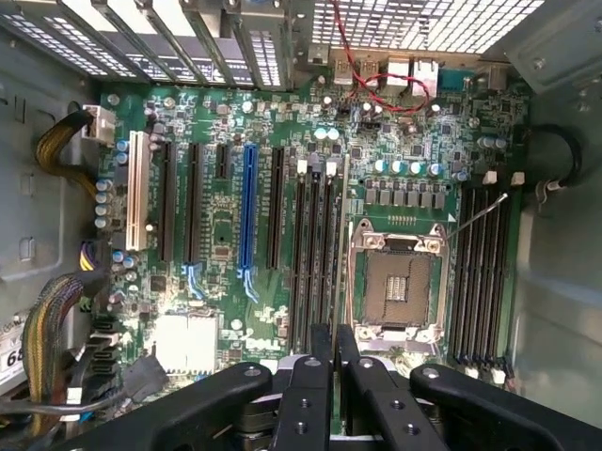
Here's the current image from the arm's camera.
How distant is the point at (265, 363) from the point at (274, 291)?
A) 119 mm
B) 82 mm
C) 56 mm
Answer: C
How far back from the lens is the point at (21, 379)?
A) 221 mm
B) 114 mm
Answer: A
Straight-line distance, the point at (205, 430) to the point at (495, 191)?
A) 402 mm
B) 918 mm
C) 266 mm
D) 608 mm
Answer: C
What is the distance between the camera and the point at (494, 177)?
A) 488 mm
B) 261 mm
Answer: B
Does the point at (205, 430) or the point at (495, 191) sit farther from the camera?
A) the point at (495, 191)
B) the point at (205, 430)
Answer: A
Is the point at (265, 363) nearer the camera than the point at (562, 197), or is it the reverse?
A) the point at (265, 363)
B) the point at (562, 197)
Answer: B
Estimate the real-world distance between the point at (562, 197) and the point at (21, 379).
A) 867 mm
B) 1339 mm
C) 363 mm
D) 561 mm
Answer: C
